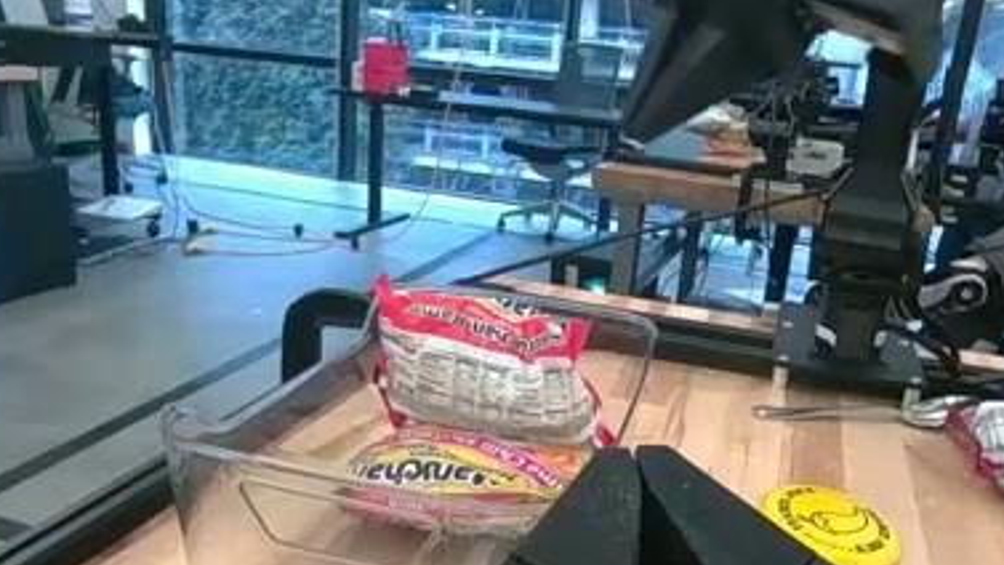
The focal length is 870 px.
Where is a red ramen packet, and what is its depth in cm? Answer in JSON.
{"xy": [480, 355], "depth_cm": 45.8}
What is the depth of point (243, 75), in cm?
509.3
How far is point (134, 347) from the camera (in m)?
3.036
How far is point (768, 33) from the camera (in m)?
0.364
